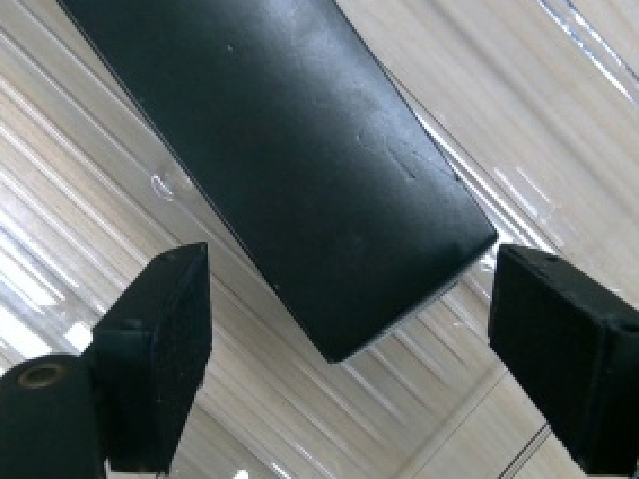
- does the camera sit more than 6 centimeters from pixel <30, 37>
= yes
- Depth-wise, which is further back, pixel <91, 471> or the black box at <283, 134>? If it isn't there, say "skip".
= black box at <283, 134>
